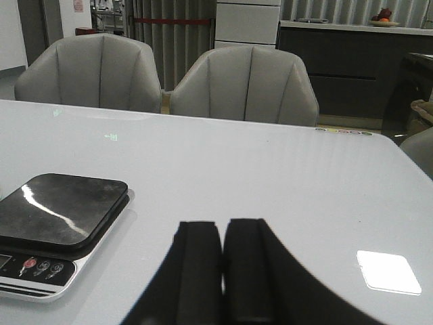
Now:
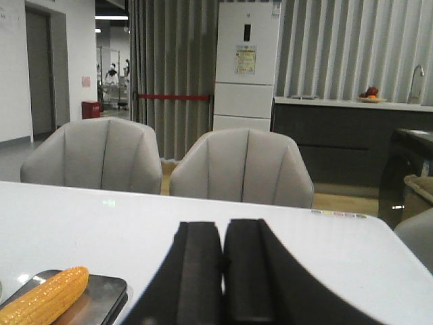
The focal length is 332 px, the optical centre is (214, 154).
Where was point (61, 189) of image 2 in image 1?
[57, 106]
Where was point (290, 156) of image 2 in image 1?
[296, 75]
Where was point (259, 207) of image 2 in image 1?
[262, 126]
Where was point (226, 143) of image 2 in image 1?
[228, 62]
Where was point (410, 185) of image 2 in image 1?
[416, 110]
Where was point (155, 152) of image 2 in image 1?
[154, 71]
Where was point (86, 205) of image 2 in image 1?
[84, 121]
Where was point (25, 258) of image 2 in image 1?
[23, 167]
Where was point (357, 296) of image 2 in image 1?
[359, 202]
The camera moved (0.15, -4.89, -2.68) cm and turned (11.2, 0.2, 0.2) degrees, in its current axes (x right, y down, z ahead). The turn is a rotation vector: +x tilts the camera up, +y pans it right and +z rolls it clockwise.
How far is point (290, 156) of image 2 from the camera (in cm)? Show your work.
Same point in image 1: (296, 75)
Lens distortion: small
Without the rotation = (296, 75) rotated by (-11.2, -0.2, -0.2) degrees = (292, 141)
Parallax in y = 141 - 156 = -15 px
Pixels from centre = 141 - 154 = -13 px
Depth = (focal length * move down - pixels from centre * move ahead) / parallax = (332 * (-4.89) - (-13) * (-2.68)) / (-15) = (-1623.48 - 34.84) / (-15) = -1658.32 / (-15) = 110.6 cm
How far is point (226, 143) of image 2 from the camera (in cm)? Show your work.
Same point in image 1: (228, 62)
Lens distortion: small
Without the rotation = (228, 62) rotated by (-11.2, -0.2, -0.2) degrees = (226, 129)
Parallax in y = 129 - 143 = -14 px
Pixels from centre = 129 - 154 = -25 px
Depth = (focal length * move down - pixels from centre * move ahead) / parallax = (332 * (-4.89) - (-25) * (-2.68)) / (-14) = (-1623.48 - 67) / (-14) = -1690.48 / (-14) = 120.7 cm
